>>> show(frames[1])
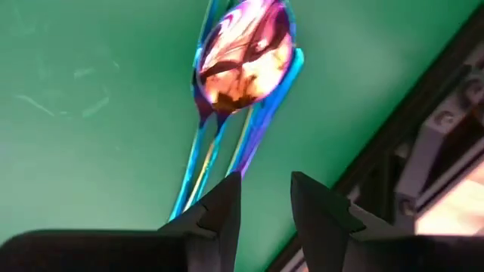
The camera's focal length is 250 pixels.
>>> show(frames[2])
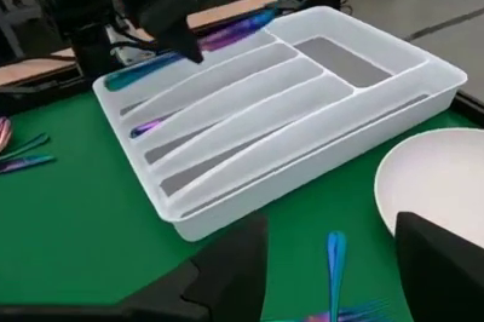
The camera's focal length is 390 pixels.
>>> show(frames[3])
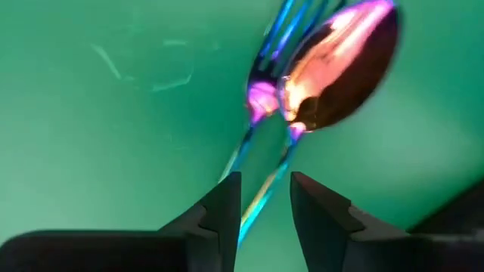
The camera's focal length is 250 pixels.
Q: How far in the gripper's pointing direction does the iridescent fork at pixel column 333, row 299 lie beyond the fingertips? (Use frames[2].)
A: around 16.0 cm
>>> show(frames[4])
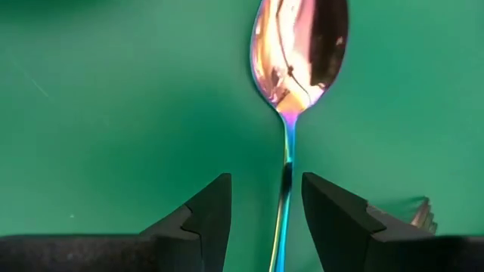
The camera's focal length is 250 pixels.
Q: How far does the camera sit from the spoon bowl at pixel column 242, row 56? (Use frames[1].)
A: around 11.9 cm
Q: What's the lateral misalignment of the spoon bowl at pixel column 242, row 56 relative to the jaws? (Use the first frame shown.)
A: left: 1.1 cm
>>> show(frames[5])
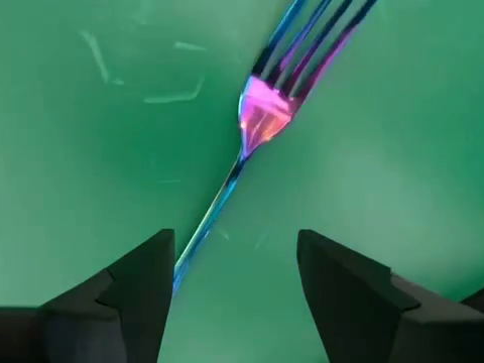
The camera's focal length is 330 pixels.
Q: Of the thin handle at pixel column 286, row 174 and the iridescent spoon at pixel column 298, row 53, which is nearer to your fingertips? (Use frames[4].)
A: the thin handle
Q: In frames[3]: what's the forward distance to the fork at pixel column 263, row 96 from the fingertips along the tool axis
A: around 2.6 cm
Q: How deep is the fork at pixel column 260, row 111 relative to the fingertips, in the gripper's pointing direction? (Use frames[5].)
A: around 2.9 cm
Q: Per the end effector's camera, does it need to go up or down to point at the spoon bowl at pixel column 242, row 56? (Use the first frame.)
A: up
